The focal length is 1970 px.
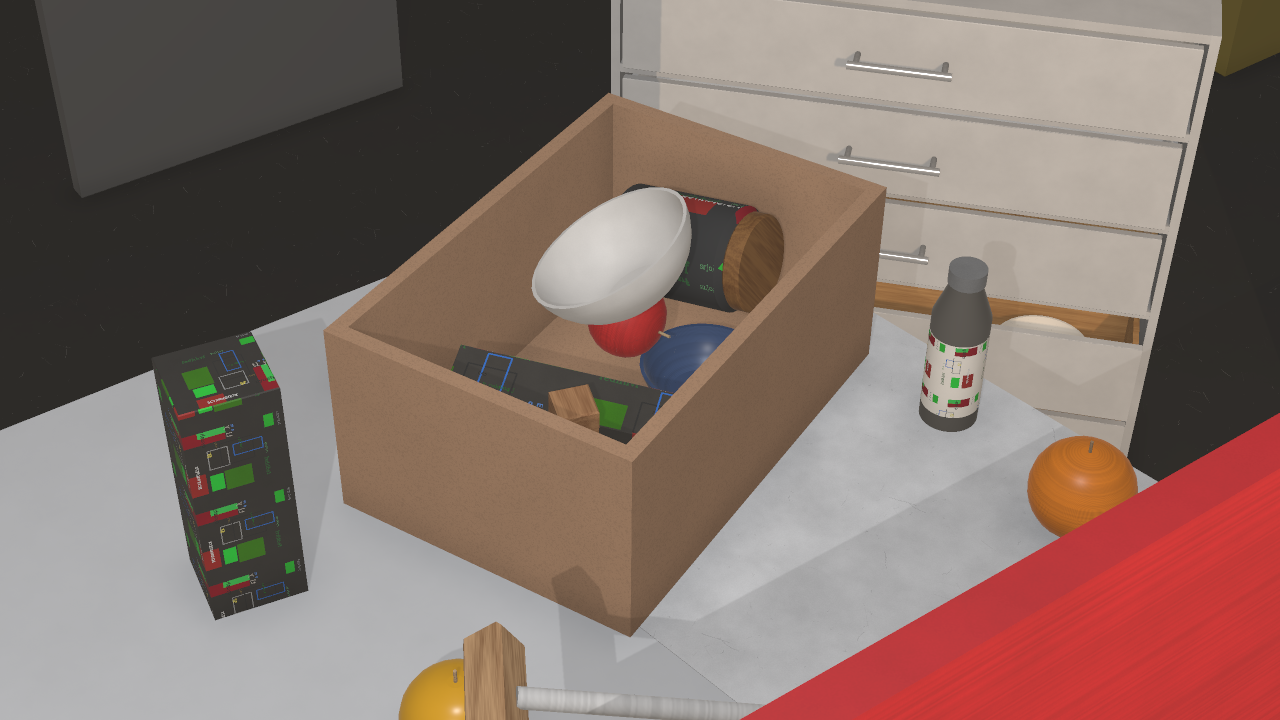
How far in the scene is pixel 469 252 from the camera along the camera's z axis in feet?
4.992

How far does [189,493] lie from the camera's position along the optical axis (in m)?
1.350

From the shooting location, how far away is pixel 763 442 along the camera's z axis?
1509 millimetres

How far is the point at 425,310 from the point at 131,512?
0.273 meters

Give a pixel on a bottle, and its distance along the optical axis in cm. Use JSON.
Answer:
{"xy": [957, 348], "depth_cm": 152.9}

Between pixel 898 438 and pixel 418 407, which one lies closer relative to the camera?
pixel 418 407

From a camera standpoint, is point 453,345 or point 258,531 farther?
point 453,345

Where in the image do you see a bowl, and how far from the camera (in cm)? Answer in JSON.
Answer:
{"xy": [616, 258], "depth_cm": 157.9}

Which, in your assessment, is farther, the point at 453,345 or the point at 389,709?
the point at 453,345

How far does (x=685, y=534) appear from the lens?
4.701ft

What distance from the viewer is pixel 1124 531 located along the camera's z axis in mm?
670

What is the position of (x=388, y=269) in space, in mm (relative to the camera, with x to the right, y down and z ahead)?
(-409, -147, 3201)

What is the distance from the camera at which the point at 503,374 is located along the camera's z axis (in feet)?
4.800

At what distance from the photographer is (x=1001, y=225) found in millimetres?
2603

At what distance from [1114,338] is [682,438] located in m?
1.599

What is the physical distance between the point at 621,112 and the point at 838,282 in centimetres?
25.1

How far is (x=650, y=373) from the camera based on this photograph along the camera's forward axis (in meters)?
1.603

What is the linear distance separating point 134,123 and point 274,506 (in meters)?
2.098

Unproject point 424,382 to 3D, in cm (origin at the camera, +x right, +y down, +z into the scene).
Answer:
(-15.1, 1.6, 137.5)
